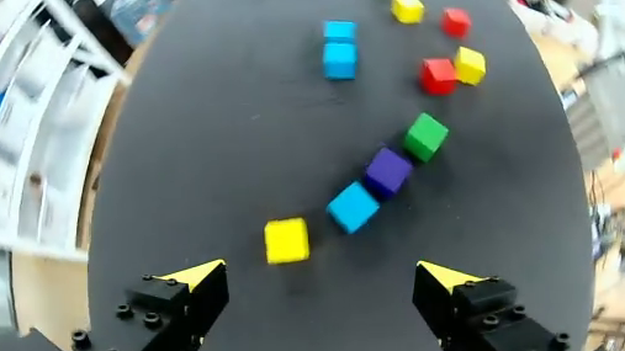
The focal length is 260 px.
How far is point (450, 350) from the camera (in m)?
0.07
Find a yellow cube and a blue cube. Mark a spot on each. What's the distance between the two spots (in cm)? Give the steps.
Yellow cube: pixel (285, 235), depth: about 20.4 cm
Blue cube: pixel (353, 207), depth: about 20.7 cm
Difference across the image: about 5.9 cm
Depth difference = 20.7 - 20.4 = 0.3 cm
Straight-line distance = sqrt(difference across the image^2 + depth difference^2) = sqrt(5.9^2 + 0.3^2) = 5.9 cm
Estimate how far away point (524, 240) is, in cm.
20.6
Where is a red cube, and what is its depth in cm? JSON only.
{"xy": [438, 73], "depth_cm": 24.5}
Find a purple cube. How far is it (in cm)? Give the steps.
Location: (388, 170)
Edge pixels: (375, 190), (398, 155)
Size in pixels = sqrt((398 - 375)^2 + (190 - 155)^2) = 42 px
Real size: about 3.6 cm
Distance from the camera = focal length * real size / size in pixels = 260 * 3.6 / 42 = 22.3 cm
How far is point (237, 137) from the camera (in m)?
0.27
